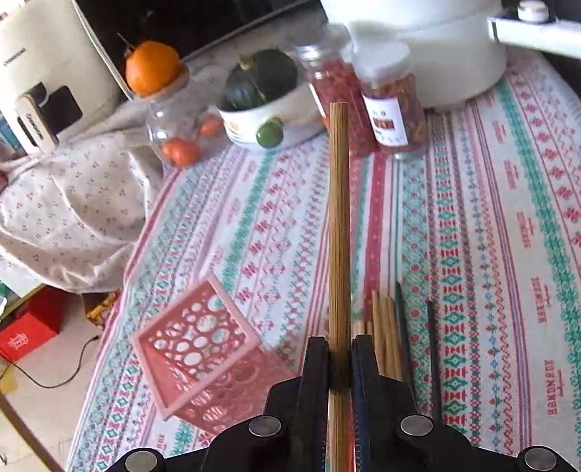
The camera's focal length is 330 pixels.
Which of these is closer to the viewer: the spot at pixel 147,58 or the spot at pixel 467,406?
the spot at pixel 467,406
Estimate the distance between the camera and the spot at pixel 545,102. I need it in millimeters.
389 millimetres
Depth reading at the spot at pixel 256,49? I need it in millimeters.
639 millimetres
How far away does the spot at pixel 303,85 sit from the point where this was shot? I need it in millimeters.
456 millimetres
